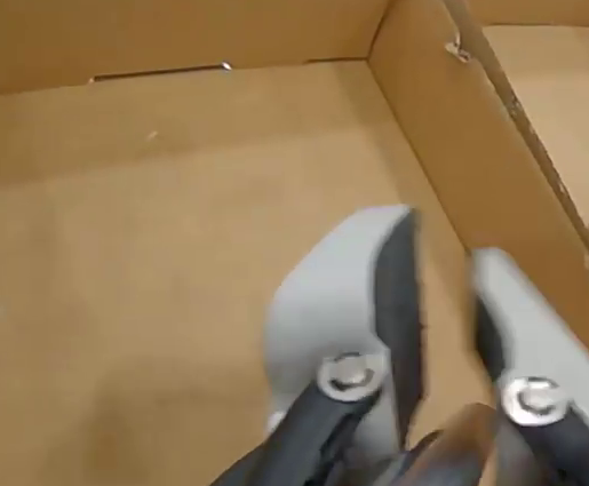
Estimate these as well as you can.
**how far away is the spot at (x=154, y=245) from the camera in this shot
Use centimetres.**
23.1

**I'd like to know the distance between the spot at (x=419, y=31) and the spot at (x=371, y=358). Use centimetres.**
20.6

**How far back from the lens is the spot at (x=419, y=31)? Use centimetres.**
25.3

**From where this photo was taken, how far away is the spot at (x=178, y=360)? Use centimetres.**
21.4

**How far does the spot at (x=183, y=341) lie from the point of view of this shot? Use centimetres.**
21.8

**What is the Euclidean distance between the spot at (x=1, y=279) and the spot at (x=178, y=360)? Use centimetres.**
6.6

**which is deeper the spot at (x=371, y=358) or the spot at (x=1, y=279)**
spot at (x=1, y=279)

